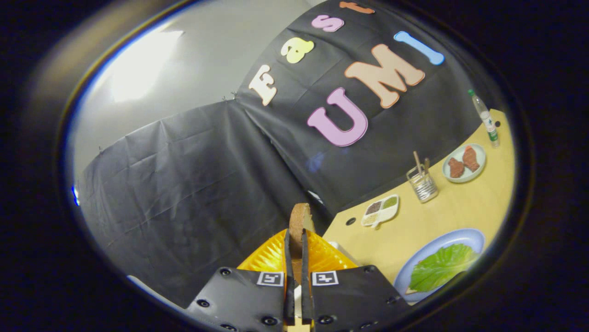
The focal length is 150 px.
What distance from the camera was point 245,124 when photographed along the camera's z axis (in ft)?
3.613

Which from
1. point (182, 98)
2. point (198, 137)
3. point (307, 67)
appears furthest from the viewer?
point (182, 98)

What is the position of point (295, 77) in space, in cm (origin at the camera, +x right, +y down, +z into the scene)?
(-2.3, -72.6, 82.5)

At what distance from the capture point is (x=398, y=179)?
72.8 centimetres

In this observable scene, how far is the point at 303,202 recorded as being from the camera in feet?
3.257

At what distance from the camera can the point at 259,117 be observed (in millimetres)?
1122

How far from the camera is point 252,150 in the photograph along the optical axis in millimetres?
1014

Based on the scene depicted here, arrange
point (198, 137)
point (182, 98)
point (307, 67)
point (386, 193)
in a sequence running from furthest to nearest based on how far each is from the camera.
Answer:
point (182, 98) > point (198, 137) > point (307, 67) > point (386, 193)

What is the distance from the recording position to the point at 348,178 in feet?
3.003

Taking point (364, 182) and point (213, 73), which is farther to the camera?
point (213, 73)

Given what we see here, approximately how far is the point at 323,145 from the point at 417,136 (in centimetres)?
58.3

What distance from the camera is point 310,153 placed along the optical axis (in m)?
1.011

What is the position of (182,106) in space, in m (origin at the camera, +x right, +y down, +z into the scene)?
(-1.174, -0.753, 1.041)

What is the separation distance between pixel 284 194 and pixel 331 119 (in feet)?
2.008

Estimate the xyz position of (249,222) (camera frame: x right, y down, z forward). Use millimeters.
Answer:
(-268, 318, 747)

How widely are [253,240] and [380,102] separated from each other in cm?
106.9

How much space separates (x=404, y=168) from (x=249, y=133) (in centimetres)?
107.8

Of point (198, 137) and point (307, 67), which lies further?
point (198, 137)

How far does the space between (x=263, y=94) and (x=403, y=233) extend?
4.261 feet

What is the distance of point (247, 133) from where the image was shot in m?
1.067

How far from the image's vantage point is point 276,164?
102.7cm

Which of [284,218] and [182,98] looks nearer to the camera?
[284,218]

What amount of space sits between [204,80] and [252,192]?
1.356 m
